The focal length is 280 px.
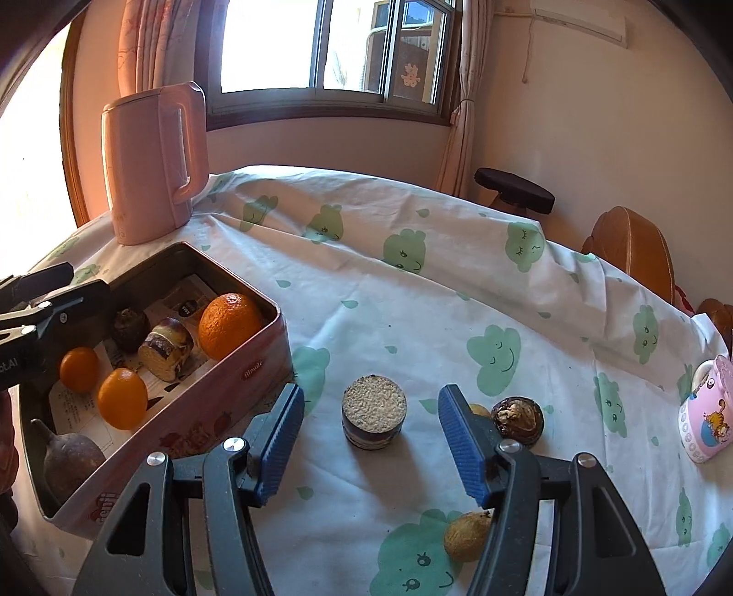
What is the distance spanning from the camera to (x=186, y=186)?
0.930ft

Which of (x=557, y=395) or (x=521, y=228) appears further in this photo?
(x=521, y=228)

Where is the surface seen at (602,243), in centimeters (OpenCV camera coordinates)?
(129.1, -40.1, 112.7)

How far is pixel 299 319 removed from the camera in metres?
0.211

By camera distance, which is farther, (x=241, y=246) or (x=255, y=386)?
(x=241, y=246)

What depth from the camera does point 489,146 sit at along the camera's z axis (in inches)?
74.26

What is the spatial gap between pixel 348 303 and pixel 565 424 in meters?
0.194

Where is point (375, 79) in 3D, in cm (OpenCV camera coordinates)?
(3.6, -141.5, 124.0)

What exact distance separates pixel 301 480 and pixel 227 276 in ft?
0.457

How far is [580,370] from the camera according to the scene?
7.61 inches

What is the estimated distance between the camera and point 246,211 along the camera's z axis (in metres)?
0.310

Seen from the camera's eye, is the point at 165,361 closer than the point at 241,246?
Yes

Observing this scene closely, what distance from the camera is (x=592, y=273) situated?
8.92 inches

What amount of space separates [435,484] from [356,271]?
0.627ft

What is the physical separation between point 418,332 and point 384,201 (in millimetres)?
155

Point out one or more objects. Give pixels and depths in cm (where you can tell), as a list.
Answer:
- small yellow-brown fruit (467, 536): 9.2 cm
- stool (513, 194): 154.2 cm
- metal tin (256, 366): 14.2 cm
- pink mug (708, 412)
- pink kettle (153, 160): 23.6 cm
- dark round fruit (517, 419): 14.1 cm

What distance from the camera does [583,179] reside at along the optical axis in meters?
1.483

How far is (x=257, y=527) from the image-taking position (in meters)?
0.102
